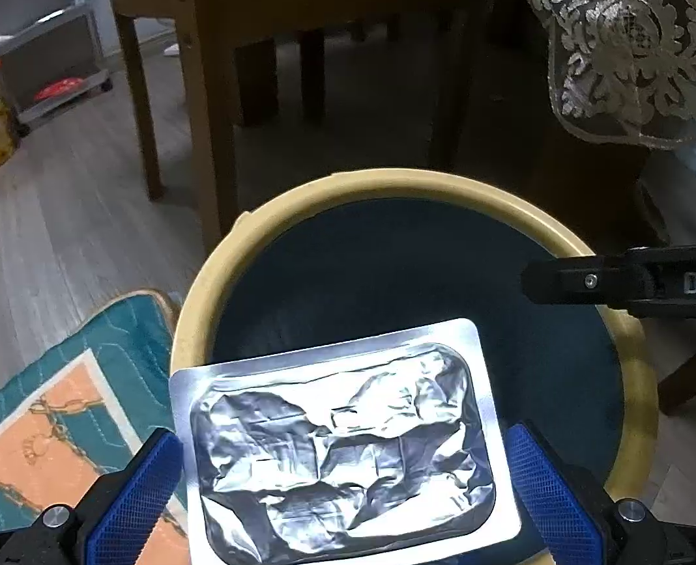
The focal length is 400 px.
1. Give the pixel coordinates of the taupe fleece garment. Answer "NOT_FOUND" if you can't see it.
NOT_FOUND
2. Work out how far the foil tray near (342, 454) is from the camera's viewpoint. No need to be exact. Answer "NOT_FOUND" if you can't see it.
Approximately 103 millimetres.
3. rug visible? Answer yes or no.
Yes
